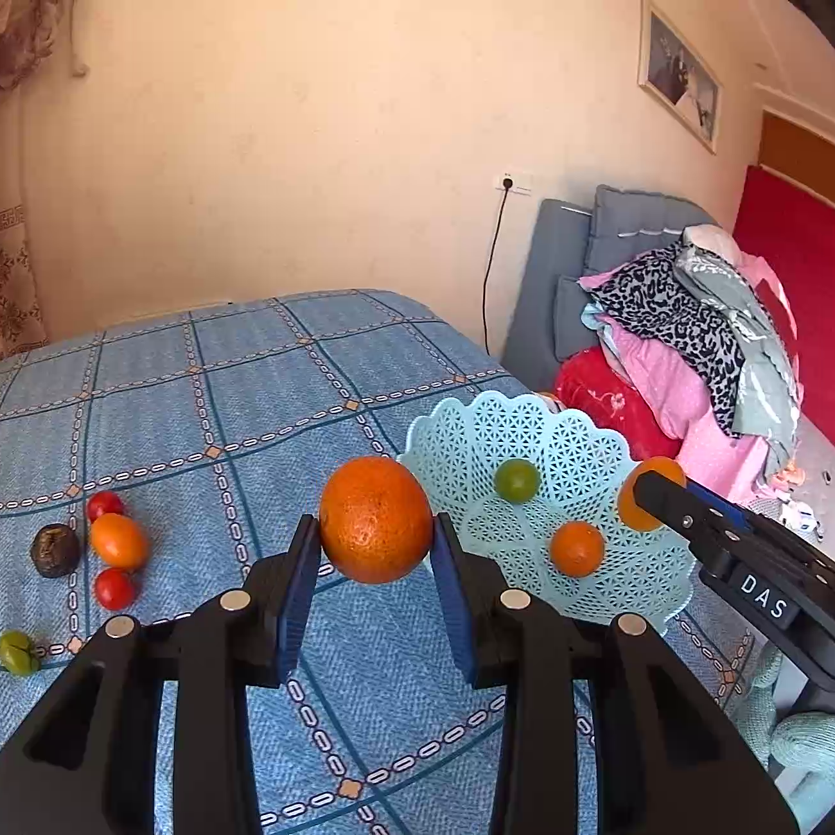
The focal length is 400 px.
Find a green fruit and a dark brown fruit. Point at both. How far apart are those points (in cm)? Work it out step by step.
Green fruit: at (516, 480), depth ~ 26.8 cm
Dark brown fruit: at (56, 549), depth ~ 18.6 cm
Difference in the image plane ~ 31.1 cm
Depth difference = 26.8 - 18.6 = 8.2 cm
Distance = sqrt(difference in the image plane**2 + depth difference**2) = sqrt(31.1**2 + 8.2**2) = 32.2 cm
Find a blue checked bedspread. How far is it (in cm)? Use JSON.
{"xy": [219, 419], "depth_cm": 32.5}
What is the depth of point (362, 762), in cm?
14.6
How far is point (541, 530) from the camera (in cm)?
26.2
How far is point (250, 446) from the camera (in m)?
0.309
